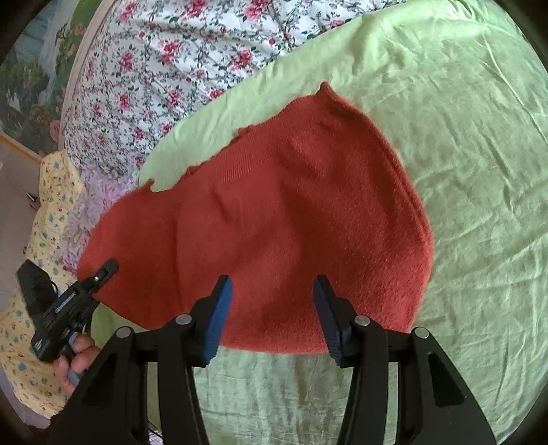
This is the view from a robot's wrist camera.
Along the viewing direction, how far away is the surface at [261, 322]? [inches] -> 7 inches, roughly.
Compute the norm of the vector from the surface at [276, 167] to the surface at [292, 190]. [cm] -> Roughly 5 centimeters in a straight line.
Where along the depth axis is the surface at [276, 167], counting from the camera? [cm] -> Depth: 24 centimeters.
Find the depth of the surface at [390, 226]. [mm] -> The depth is 131 millimeters.
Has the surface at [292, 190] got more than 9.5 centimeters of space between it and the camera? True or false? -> True
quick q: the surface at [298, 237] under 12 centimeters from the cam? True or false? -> False
